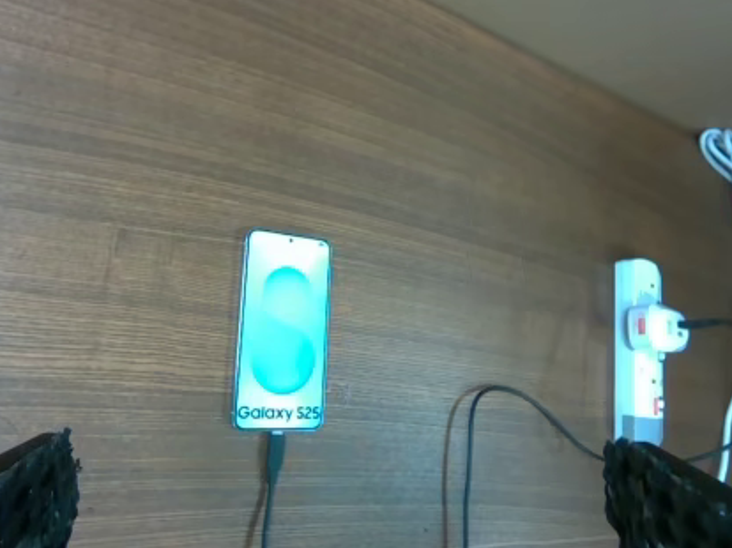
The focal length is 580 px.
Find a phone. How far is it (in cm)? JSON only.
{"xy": [287, 260], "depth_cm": 43.8}
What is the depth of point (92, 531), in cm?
35.2
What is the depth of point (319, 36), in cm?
49.6
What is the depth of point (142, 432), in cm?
37.5
